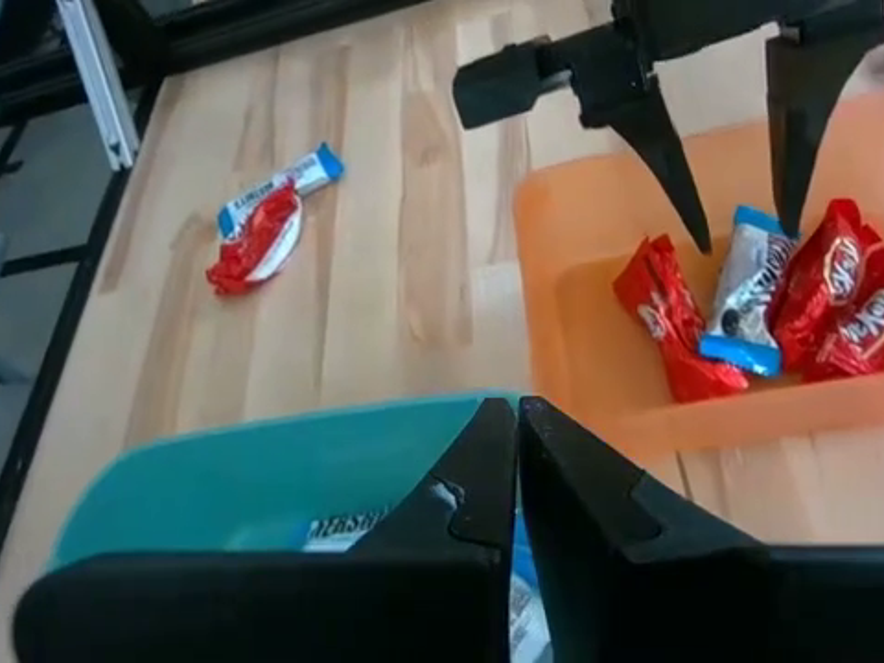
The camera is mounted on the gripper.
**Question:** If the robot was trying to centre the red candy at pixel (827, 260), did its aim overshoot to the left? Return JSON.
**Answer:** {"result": "yes"}

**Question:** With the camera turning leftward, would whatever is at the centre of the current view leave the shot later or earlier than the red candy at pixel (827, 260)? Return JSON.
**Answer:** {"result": "later"}

